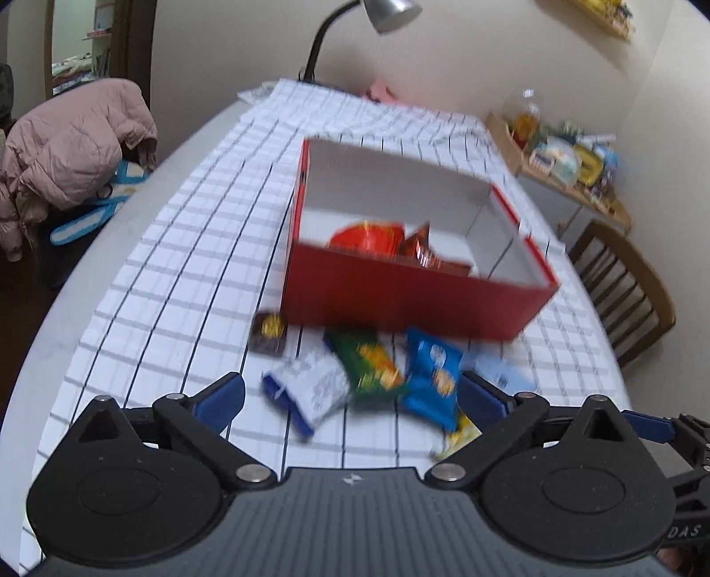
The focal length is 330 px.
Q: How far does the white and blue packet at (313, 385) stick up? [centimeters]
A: 1.9 cm
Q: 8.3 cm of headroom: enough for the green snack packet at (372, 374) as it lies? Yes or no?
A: yes
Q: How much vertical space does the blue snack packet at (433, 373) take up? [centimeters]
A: 3.4 cm
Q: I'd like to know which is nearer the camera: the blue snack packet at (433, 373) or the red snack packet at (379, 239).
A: the blue snack packet
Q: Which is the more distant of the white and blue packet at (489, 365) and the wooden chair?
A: the wooden chair
